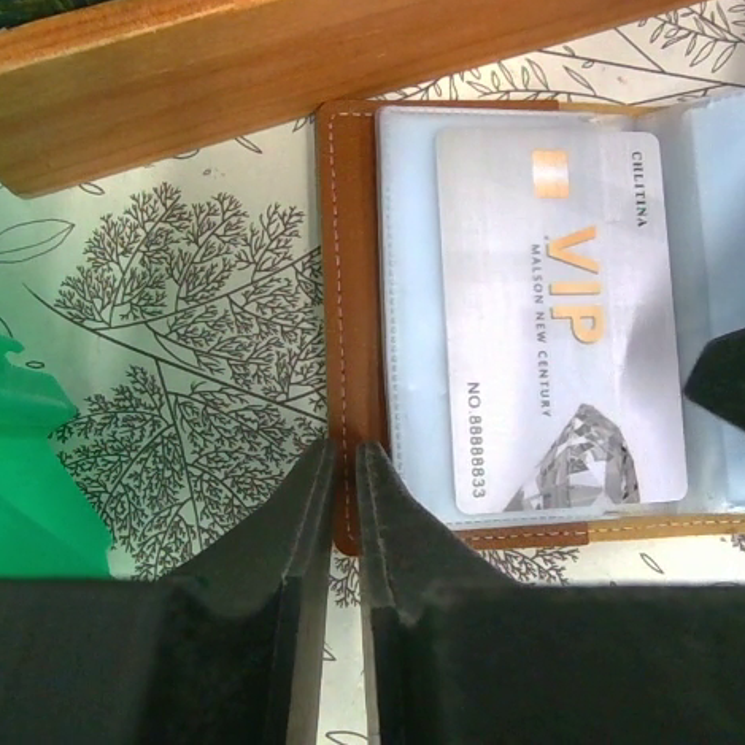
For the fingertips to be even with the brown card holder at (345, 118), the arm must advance 6.3 centimetres.
